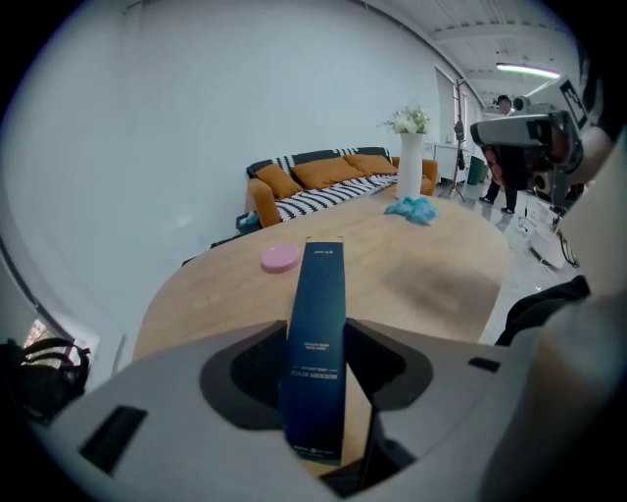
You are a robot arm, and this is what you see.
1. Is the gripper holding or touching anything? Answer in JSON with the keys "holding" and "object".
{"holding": true, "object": "a slim dark blue box"}
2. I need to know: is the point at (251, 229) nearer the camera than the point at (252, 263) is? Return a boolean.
False
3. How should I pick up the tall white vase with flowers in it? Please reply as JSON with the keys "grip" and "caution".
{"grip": "hold it firmly around the body and keep it upright", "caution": "it is tall and could tip over, so move it slowly and avoid crushing the flowers"}
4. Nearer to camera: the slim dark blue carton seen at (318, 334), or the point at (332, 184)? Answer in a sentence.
The slim dark blue carton seen at (318, 334) is closer to the camera.
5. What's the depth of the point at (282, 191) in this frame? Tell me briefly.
It's about 94 cm away.
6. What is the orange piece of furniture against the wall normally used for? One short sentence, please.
It is a sofa, used for sitting or lounging on.
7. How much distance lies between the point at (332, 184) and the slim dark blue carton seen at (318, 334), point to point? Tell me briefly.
The distance is about 108 cm.
